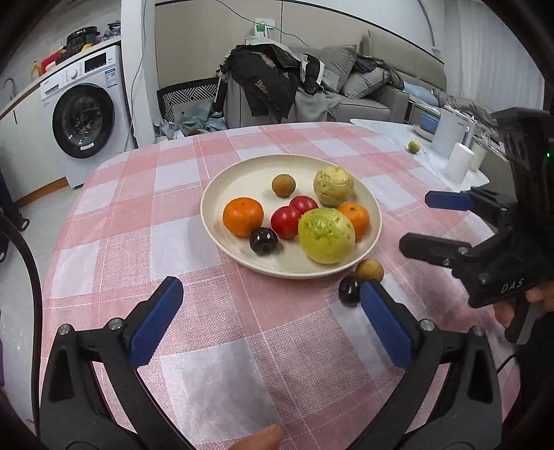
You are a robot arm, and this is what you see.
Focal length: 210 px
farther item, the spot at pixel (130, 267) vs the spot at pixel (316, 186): The spot at pixel (316, 186).
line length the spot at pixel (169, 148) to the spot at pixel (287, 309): 37.0cm.
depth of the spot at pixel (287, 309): 16.1cm.
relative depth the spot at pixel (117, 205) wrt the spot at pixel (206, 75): -113.3cm.
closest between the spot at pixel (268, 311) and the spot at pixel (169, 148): The spot at pixel (268, 311).
